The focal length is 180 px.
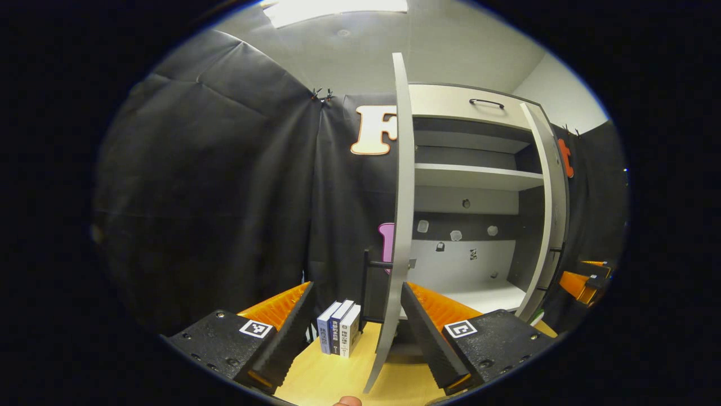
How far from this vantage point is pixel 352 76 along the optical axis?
1.489m

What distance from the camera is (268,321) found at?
0.252 feet

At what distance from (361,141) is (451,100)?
0.446m

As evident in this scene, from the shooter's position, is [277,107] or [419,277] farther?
[419,277]

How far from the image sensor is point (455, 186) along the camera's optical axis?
1.950ft

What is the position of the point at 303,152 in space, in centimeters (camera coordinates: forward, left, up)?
(68.7, 22.8, 24.7)

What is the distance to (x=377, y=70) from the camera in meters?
1.378

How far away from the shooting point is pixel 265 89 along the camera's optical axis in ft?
1.466

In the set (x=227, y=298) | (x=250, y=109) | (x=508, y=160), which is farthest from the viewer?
(x=508, y=160)

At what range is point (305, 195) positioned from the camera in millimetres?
683

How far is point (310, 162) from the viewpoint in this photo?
727 millimetres

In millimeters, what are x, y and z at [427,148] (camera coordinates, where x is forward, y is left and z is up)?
(644, -271, 258)

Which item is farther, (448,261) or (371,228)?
(371,228)

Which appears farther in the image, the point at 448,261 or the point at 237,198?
the point at 448,261

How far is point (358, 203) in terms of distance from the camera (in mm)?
750

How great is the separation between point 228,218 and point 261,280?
0.809 ft

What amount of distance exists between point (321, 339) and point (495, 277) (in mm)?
712

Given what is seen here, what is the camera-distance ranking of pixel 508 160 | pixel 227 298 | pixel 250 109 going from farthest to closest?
1. pixel 508 160
2. pixel 250 109
3. pixel 227 298

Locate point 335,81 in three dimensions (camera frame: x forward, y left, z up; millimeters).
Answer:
(1564, 263, 1584)

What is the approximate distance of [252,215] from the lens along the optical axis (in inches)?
18.22

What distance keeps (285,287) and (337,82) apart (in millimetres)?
2153

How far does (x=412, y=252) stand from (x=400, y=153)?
1.889ft

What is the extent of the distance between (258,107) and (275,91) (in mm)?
130
